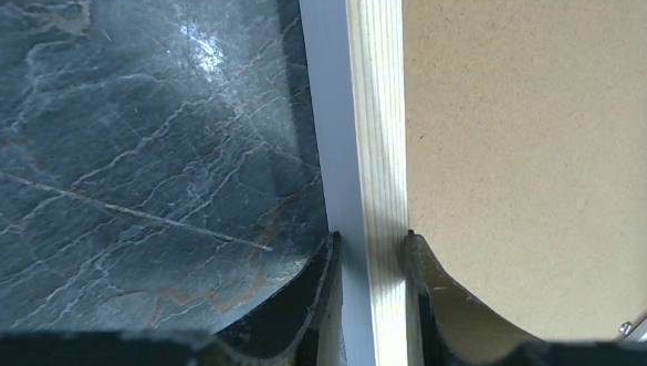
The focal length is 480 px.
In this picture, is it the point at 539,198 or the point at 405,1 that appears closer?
the point at 405,1

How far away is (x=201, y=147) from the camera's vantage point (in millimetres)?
118

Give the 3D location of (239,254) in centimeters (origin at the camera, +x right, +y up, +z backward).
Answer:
(-2.3, -2.0, -13.6)

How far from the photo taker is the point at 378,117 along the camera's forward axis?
4.83 inches

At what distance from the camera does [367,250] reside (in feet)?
0.409

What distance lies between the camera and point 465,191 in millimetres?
171

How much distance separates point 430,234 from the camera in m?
0.170

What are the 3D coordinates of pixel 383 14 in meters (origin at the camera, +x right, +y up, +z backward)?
(0.014, 0.040, -0.113)

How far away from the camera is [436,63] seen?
0.141 meters

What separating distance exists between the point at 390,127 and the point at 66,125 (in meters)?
0.073

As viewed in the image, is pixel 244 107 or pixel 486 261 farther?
pixel 486 261

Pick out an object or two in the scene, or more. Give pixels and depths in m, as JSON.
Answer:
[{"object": "brown backing board", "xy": [567, 115], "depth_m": 0.190}]

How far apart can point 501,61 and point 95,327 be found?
0.142 metres

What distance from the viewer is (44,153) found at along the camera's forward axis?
101mm

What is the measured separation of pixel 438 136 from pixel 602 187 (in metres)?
0.131

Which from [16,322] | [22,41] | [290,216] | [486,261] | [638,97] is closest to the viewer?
[22,41]

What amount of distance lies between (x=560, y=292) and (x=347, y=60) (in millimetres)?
203

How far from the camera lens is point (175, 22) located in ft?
0.339
